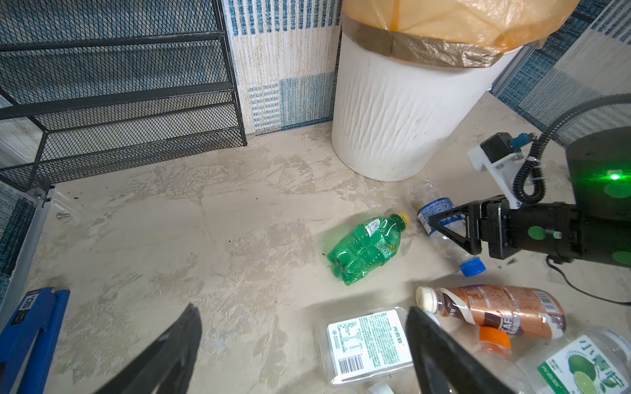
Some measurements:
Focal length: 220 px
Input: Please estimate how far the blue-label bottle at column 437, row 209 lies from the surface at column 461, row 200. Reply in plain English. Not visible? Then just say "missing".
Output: About 12.5 cm, straight-line.
